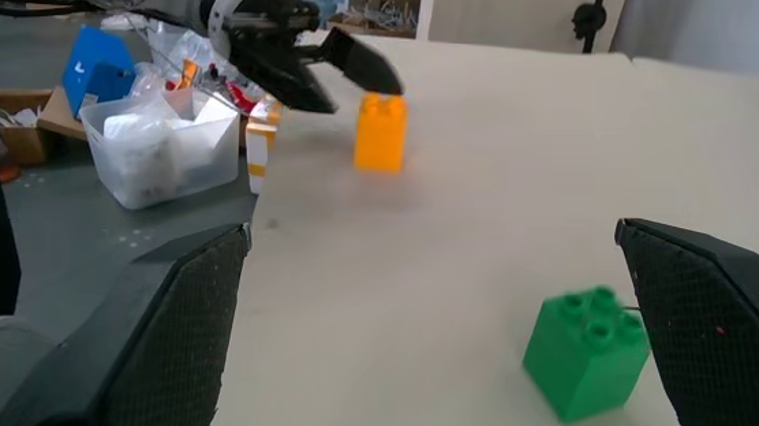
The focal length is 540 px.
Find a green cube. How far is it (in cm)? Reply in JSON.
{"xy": [584, 352], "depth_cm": 20.4}
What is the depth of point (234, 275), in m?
0.10
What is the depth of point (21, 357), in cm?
30.7
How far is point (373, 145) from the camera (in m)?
0.36
